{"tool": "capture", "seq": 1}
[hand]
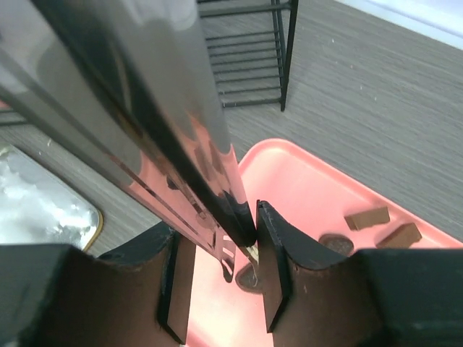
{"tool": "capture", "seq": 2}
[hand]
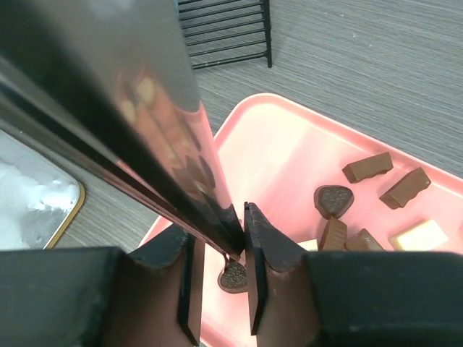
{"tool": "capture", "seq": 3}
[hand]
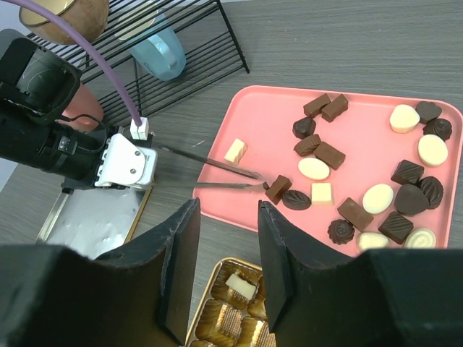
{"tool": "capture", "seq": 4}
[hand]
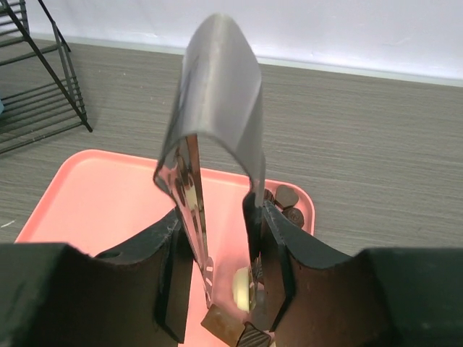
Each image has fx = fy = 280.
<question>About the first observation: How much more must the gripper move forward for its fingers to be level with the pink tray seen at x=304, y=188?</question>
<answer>~9.6 centimetres</answer>
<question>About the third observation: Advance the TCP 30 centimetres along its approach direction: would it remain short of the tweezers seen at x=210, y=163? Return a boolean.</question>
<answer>False</answer>
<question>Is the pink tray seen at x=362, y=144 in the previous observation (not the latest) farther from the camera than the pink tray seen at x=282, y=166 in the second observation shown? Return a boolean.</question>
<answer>True</answer>
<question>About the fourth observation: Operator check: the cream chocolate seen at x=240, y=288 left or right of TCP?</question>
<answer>Right</answer>
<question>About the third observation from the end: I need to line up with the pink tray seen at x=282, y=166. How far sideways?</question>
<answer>Right 4.9 centimetres</answer>
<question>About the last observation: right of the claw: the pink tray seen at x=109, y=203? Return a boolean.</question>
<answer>False</answer>
